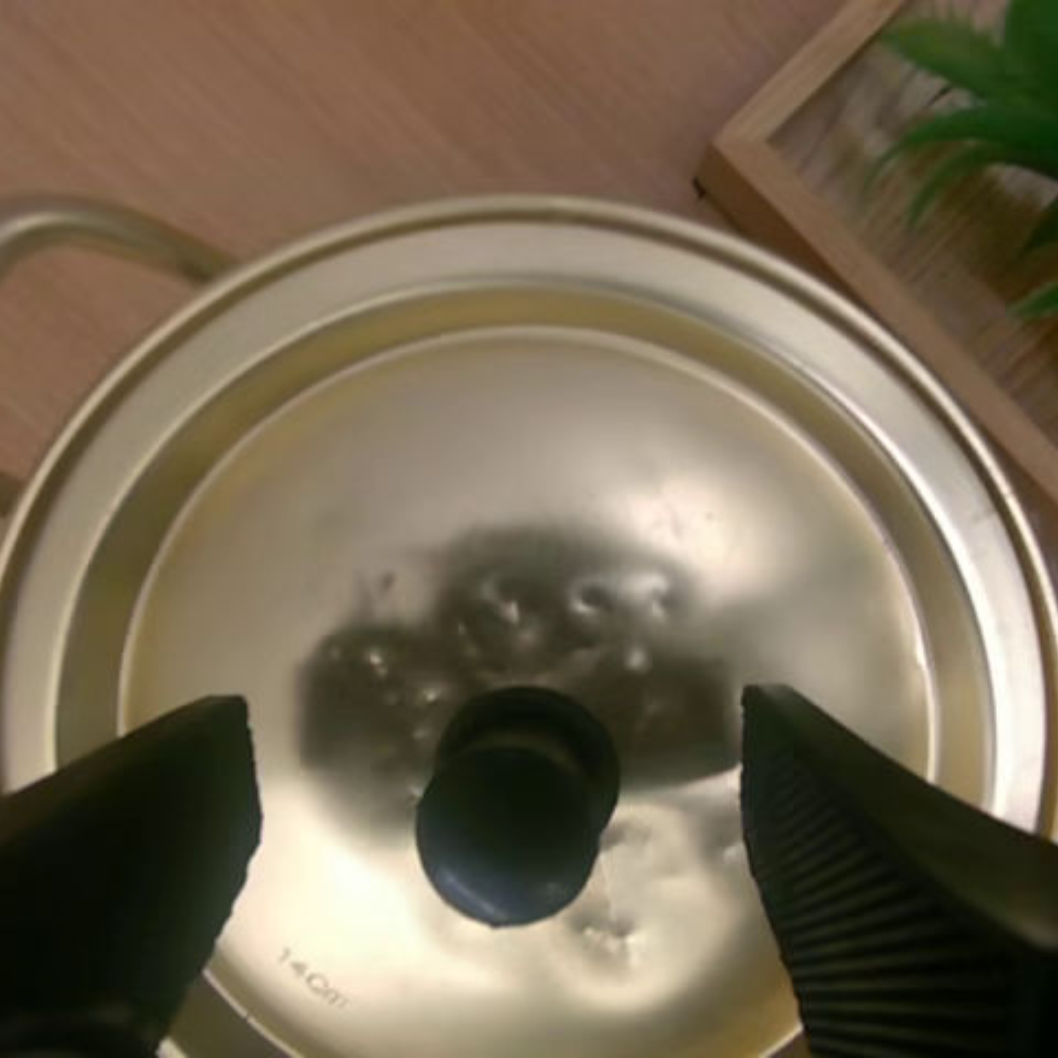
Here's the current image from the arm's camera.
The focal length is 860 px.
[request] Before I go further, how long is the black knob? Roughly is fine.
[reply] approx. 3 cm
[request] The black knob: how wide? Roughly is fine.
[reply] approx. 2 cm
[request] What depth would a depth sensor at the camera report for the black knob? Roughly is fine.
[reply] approx. 11 cm
